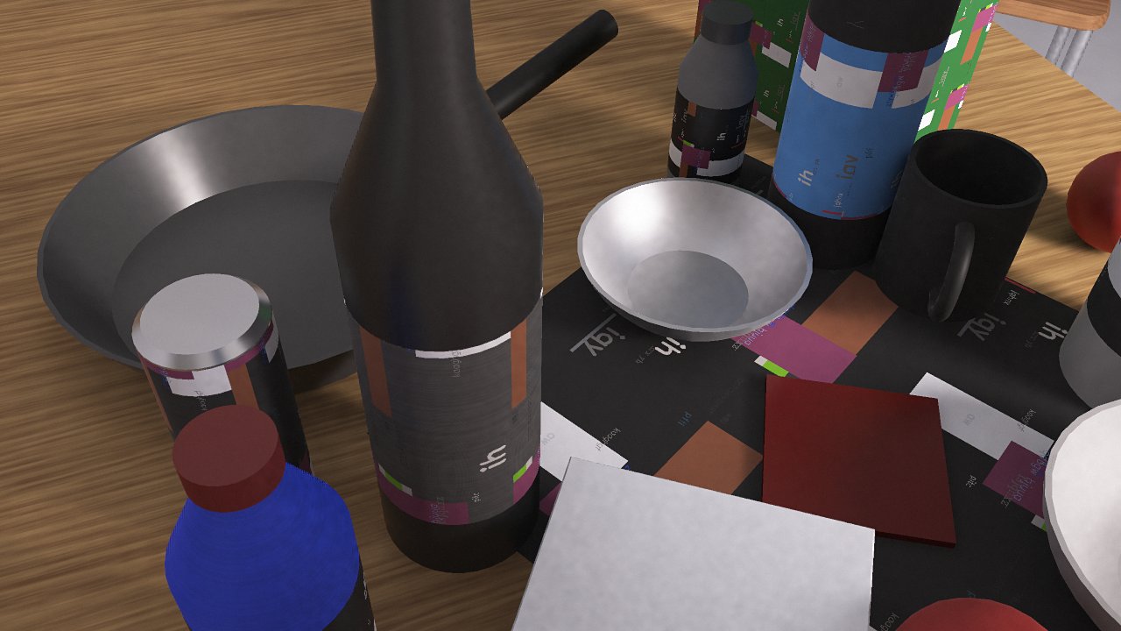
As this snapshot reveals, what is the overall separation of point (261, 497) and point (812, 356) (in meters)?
0.357

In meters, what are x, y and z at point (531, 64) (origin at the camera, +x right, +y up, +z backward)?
(-0.020, 0.168, -0.660)

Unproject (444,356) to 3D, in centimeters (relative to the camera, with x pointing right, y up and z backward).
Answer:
(-4.2, -1.5, -35.2)

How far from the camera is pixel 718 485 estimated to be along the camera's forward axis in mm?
495

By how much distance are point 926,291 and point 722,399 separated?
0.142 meters

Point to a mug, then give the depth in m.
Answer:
(957, 223), 0.534 m

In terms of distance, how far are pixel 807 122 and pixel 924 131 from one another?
12.7cm

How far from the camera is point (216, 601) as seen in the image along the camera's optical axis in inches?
11.91

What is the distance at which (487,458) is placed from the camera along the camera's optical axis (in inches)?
15.79

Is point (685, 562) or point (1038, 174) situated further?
point (1038, 174)

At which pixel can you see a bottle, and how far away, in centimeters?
(715,97), 59.6 centimeters

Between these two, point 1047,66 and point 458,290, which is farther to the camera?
point 1047,66

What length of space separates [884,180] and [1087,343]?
139 mm

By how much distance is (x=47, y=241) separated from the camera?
54.8cm

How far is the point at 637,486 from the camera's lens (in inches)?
17.23

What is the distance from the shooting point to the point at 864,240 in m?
0.600

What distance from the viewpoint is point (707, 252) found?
0.614m

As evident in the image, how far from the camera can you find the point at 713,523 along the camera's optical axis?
425 mm
